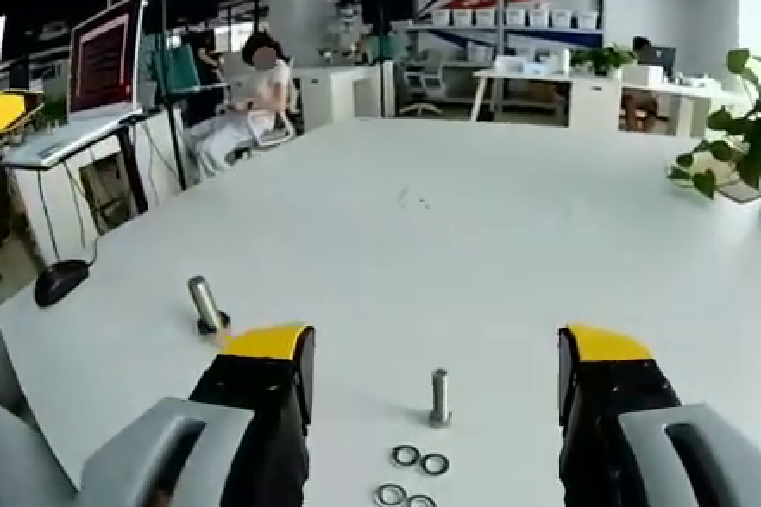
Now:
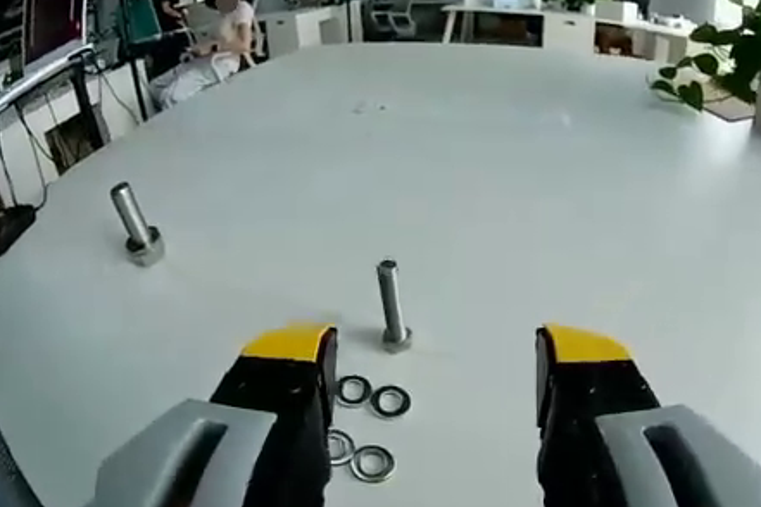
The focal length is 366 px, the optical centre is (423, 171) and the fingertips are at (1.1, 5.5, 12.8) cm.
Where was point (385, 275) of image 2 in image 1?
[438, 379]
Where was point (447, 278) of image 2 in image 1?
[481, 371]
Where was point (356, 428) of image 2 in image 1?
[408, 482]
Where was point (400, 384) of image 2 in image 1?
[442, 452]
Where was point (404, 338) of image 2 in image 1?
[446, 419]
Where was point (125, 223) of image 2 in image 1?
[198, 308]
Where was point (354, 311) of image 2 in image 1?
[407, 398]
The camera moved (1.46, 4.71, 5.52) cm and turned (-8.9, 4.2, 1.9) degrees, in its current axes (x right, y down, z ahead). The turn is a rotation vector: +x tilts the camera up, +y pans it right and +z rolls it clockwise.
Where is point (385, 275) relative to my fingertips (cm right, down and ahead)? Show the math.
Match in image 1: (438, 379)
Lens distortion: too large to triangulate
Depth by eye: about 15.1 cm
Right of the camera = (x - centre x) * depth / focal length = (385 - 423) * 15.1 / 366 = -1.6 cm
Down from the camera = (y - centre y) * depth / focal length = (275 - 171) * 15.1 / 366 = 4.3 cm
From the fingertips = (right, down, depth) - fingertips = (-1.6, 4.3, 15.1) - (1.1, 5.5, 12.8) = (-2.7, -1.2, 2.3) cm
Between the fingers? no
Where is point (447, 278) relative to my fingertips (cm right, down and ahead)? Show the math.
Match in image 1: (481, 371)
Lens distortion: too large to triangulate
Depth by eye: about 22.6 cm
Right of the camera: about 1.5 cm
Down from the camera: about 6.9 cm
From the fingertips = (right, down, depth) - fingertips = (1.5, 6.9, 22.6) - (1.1, 5.5, 12.8) = (0.4, 1.4, 9.8) cm
Between the fingers? no
